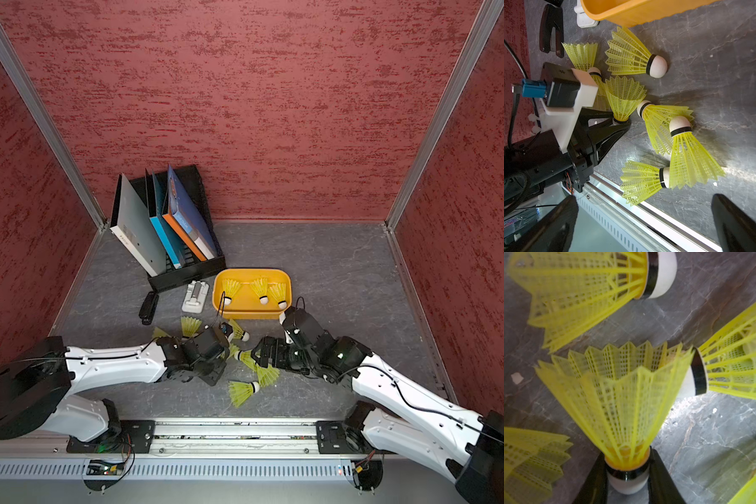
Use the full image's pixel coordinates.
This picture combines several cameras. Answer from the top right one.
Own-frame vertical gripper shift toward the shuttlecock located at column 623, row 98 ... up
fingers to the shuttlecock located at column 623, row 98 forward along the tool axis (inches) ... 5.6
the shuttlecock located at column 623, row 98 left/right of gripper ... left
